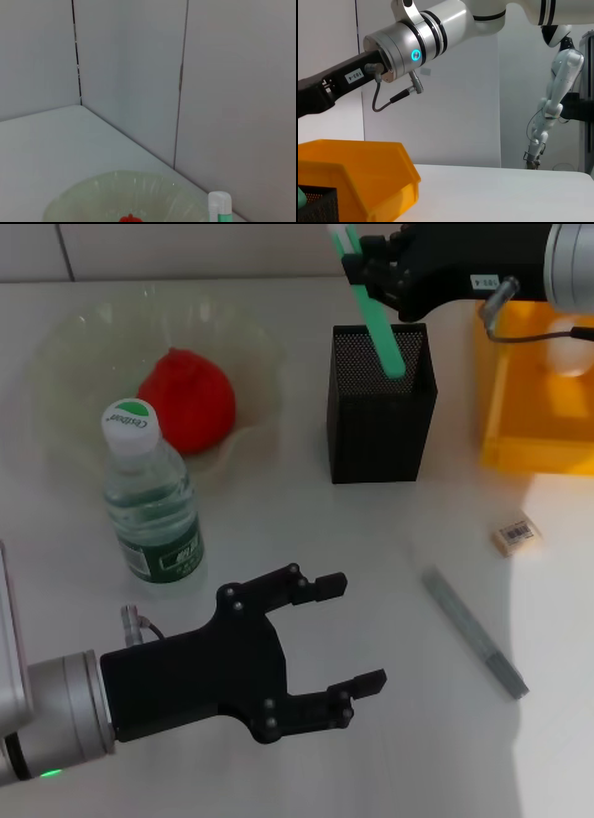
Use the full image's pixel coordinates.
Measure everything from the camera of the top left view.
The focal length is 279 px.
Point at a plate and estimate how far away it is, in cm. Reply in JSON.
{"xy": [92, 196], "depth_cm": 41.8}
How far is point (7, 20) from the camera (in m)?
0.648
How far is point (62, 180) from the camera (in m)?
0.512
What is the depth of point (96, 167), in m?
0.553
